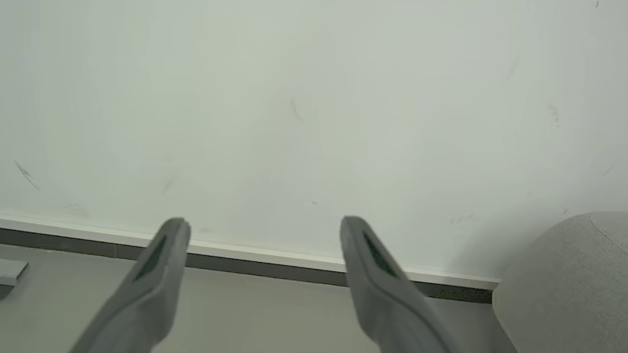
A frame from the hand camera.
Less than 50in between the lens and the spot at pixel (x=480, y=22)? Write 1 for yes and 0 for no. 1
From where this photo was taken, how far away is the spot at pixel (x=43, y=234)? 26.3in
Measure the straight-line distance from the spot at pixel (x=480, y=22) to the spot at pixel (x=324, y=128). 10.8in
